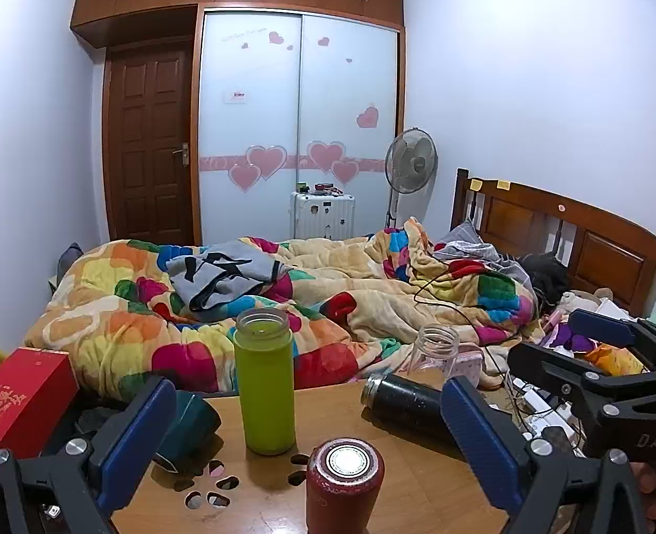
The frosted sliding wardrobe door located at (236, 96) vs point (335, 150): is the first one farther from the camera? Return a boolean.

false

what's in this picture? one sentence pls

A messy bedroom with a small wooden table holding bottles in the foreground, an unmade bed behind it, and robot gripper parts at the edges.

Estimate depth: point (329, 163). Give it in m. Number only.

2.26

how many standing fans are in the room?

Just one

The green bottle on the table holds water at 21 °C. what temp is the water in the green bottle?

The water in the green bottle is at 21 °C.

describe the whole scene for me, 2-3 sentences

A wooden table with several bottles on it stands in front of a bed covered by a rumpled multicoloured quilt and scattered clothes. Behind the bed are a brown door, a white sliding wardrobe with pink hearts, a white suitcase and a standing fan. Black and blue gripper parts show at the lower left and right.

